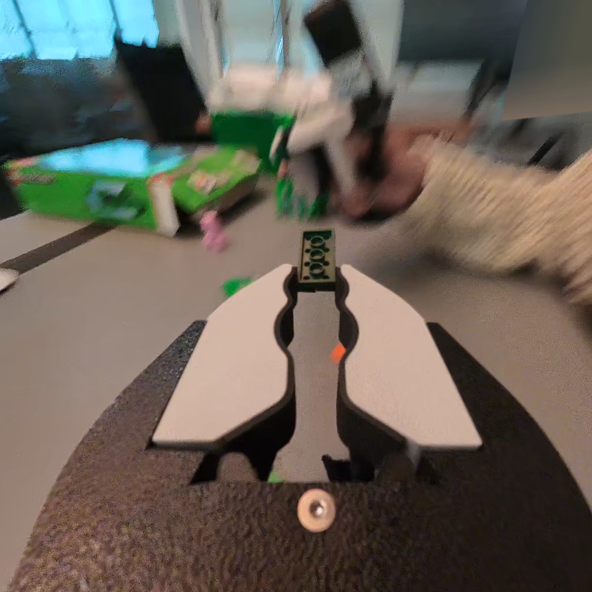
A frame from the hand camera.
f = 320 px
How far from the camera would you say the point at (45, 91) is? roughly 298.2 cm
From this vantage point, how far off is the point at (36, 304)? roughly 31.8 cm
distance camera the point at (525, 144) roughly 297.1 cm
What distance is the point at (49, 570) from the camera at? roughly 4.9 cm
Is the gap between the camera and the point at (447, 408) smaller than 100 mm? yes
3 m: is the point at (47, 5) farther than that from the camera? yes
